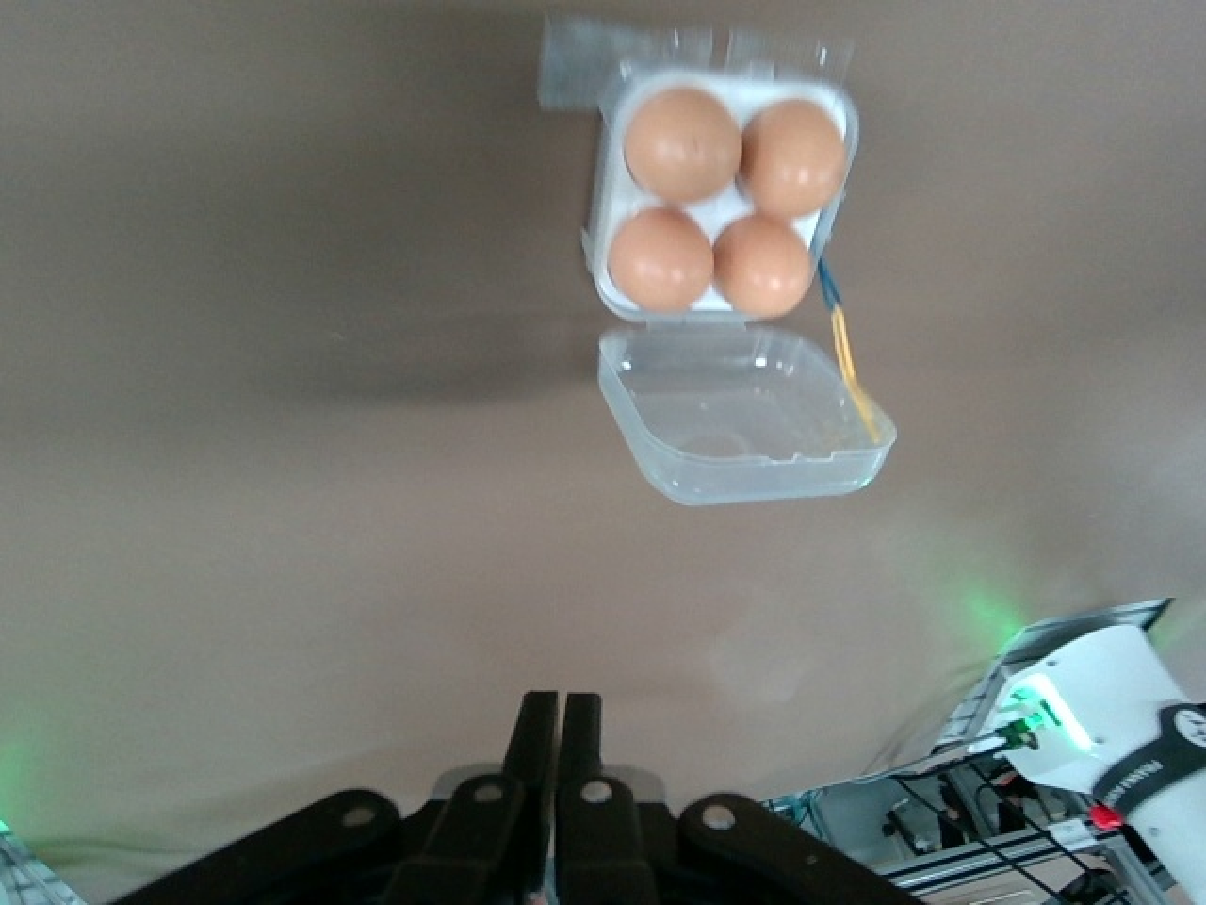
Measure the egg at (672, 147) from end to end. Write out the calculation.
Physical span ≈ 4.3 cm
Endpoints: (624, 147), (741, 147)
Span in the image = 741 − 624 = 117 px
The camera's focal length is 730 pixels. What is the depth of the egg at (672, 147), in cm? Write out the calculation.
Depth = focal length × physical span / span in the image = 730 × 4.3 / 117 = 26.8 cm
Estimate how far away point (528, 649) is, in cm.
51.6
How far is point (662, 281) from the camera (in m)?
0.29
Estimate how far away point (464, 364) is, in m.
0.36
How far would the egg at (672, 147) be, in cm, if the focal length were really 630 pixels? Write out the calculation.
Depth = focal length × physical span / span in the image = 630 × 4.3 / 117 = 23.2 cm
